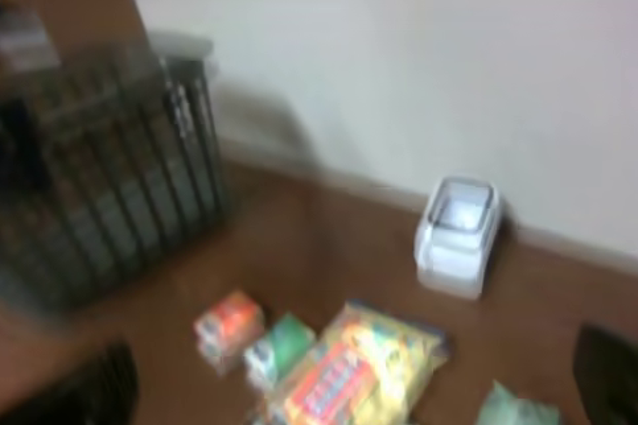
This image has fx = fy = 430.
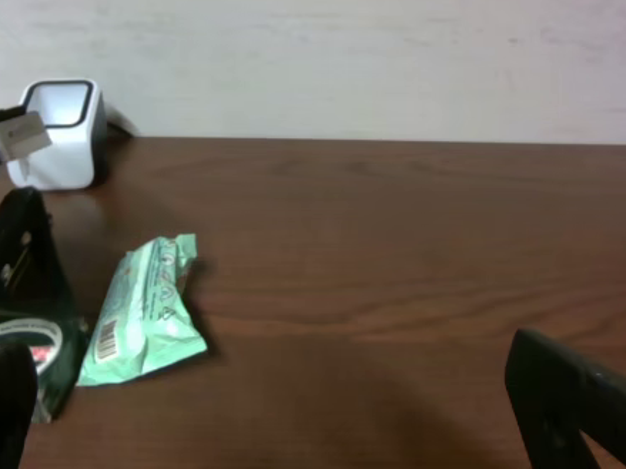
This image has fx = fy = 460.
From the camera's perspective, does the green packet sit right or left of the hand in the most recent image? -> left
